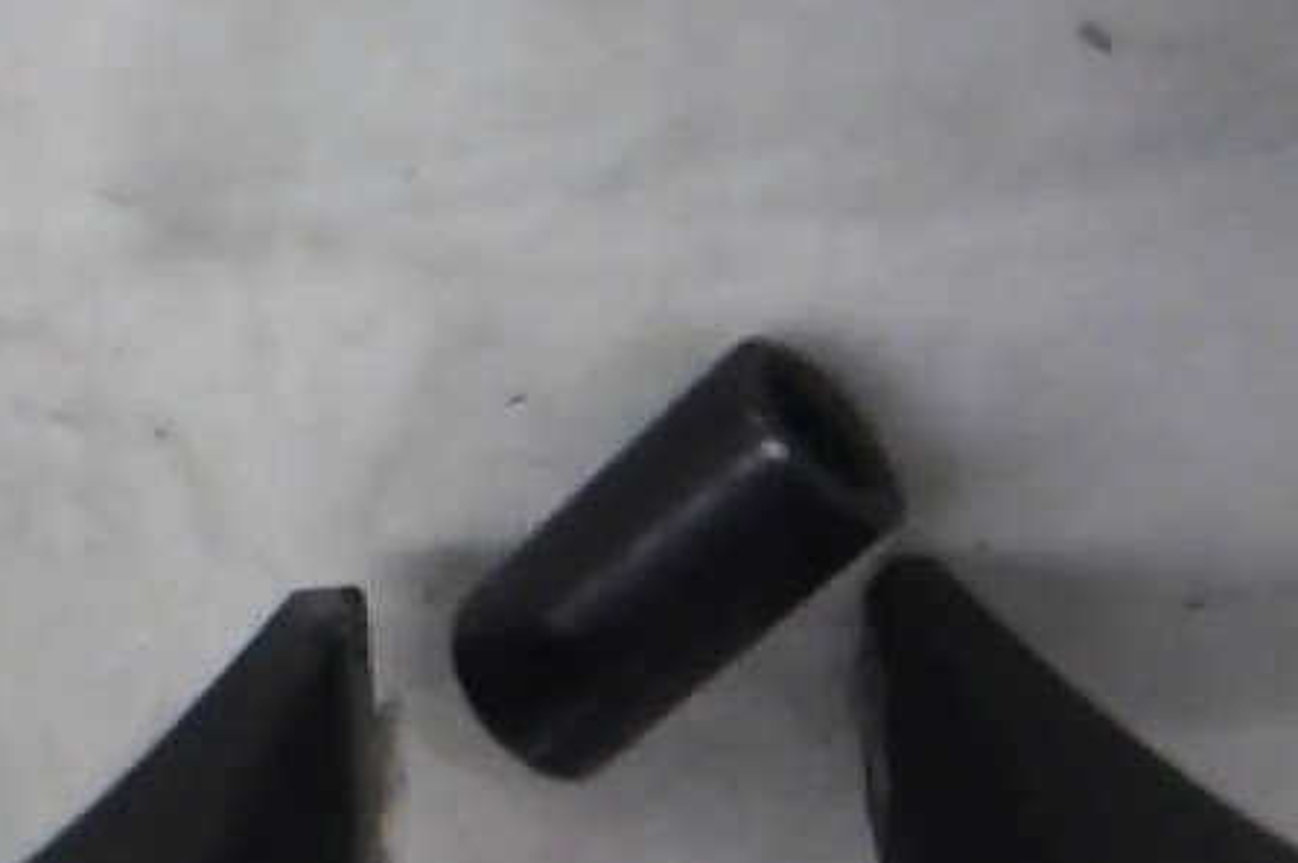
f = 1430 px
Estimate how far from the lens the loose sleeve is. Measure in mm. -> ~104 millimeters
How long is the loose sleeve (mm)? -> ~37 millimeters
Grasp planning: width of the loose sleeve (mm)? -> ~17 millimeters
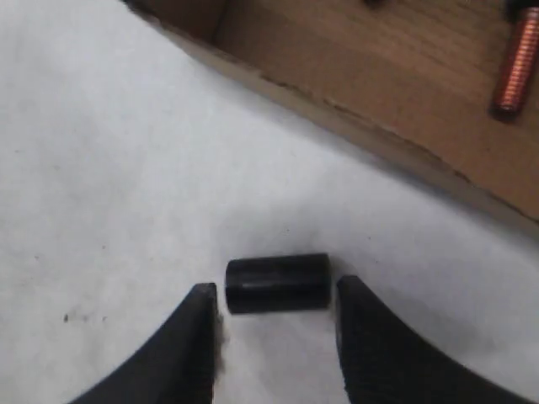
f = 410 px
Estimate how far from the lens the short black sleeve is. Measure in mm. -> ~126 millimeters
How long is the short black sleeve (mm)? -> ~33 millimeters
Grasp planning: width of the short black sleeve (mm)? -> ~17 millimeters
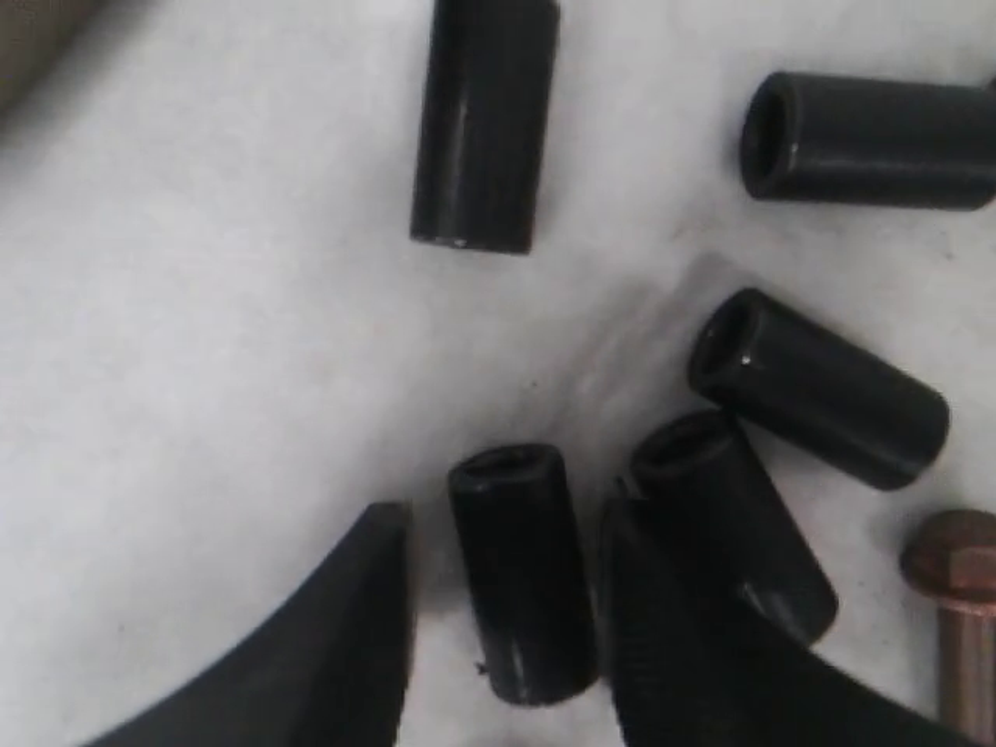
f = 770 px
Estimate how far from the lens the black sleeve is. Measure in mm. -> ~113 millimeters
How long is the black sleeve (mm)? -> ~38 millimeters
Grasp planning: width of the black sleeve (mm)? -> ~18 millimeters
